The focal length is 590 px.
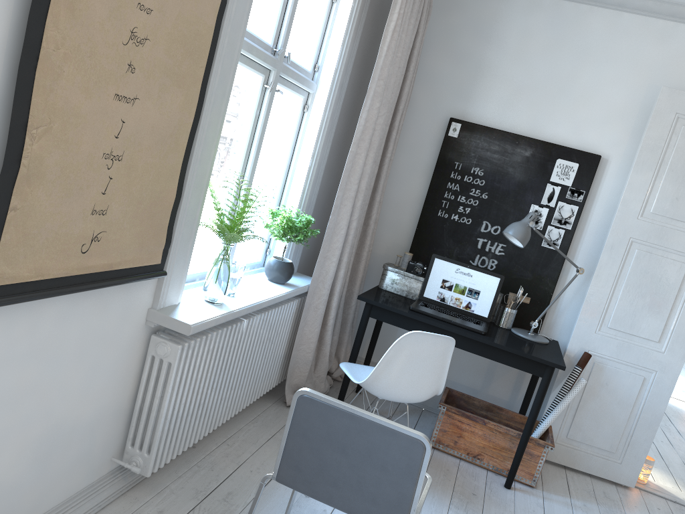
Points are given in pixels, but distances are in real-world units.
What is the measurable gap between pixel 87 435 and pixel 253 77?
5.24 feet

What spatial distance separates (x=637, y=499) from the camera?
3585mm

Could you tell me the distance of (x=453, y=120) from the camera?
3808mm

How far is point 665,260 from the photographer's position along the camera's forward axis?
3.47 m

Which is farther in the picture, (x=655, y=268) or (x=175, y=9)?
(x=655, y=268)

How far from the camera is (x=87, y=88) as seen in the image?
1487 millimetres

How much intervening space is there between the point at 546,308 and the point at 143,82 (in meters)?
2.71

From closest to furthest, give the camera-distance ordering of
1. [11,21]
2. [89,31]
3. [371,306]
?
[11,21]
[89,31]
[371,306]

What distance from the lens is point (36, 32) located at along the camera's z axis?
51.0 inches

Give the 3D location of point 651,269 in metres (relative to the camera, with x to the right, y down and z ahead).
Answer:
(1.82, 0.01, 3.49)

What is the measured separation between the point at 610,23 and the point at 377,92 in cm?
156

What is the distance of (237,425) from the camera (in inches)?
121

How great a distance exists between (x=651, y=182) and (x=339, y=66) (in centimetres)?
191

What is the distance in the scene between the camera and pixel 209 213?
2.61 meters

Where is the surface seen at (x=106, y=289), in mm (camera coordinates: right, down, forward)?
(-749, 68, 1884)

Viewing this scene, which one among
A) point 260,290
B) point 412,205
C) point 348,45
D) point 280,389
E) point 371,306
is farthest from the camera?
point 412,205

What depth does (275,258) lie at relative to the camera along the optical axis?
317 centimetres

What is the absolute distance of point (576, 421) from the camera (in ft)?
12.0

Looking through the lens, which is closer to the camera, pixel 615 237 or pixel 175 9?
pixel 175 9

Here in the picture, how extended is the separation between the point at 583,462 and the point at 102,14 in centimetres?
358

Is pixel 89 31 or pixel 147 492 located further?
pixel 147 492

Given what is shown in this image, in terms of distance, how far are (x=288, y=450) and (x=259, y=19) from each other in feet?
5.76

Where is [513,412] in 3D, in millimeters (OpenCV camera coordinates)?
(1043, 883, 3620)
